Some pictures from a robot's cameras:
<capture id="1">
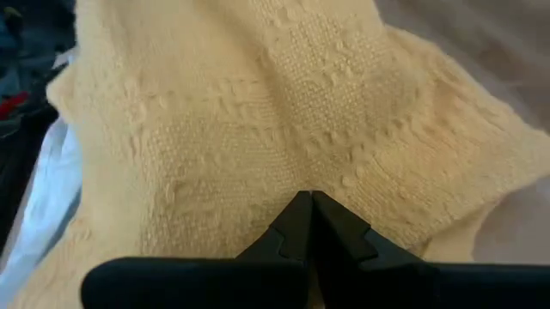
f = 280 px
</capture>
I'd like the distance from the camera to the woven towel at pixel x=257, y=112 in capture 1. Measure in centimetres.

I'd estimate 11.4 centimeters.

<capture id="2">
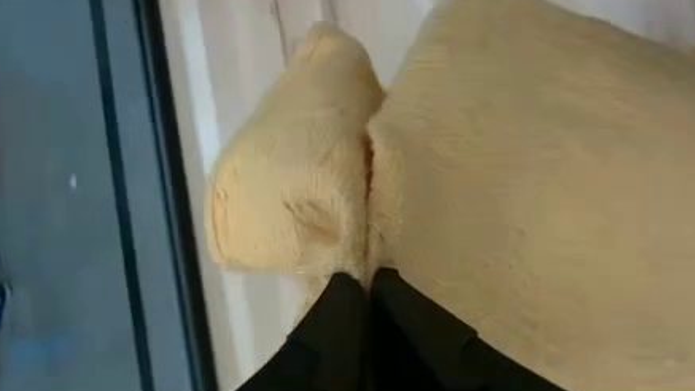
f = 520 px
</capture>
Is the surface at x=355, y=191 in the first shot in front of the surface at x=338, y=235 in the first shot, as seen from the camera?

No

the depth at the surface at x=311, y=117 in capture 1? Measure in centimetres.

Depth: 11.4 centimeters.

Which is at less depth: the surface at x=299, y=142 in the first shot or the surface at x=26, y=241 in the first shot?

The nearer one is the surface at x=299, y=142 in the first shot.

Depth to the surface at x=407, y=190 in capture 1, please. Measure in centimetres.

I'd estimate 11.0 centimeters.

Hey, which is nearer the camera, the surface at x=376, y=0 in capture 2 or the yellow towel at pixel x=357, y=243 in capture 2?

The yellow towel at pixel x=357, y=243 in capture 2 is nearer the lens.

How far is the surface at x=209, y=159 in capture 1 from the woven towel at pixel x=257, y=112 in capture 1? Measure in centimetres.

About 2.7 centimeters, straight-line.

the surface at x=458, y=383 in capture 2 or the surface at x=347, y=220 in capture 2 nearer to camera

The surface at x=458, y=383 in capture 2 is closer to the camera.

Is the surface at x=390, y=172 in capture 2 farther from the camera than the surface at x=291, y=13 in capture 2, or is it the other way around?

The surface at x=291, y=13 in capture 2.

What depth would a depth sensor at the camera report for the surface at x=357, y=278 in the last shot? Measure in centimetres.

Roughly 10.1 centimeters.

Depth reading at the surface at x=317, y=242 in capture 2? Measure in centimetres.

Roughly 11.5 centimeters.

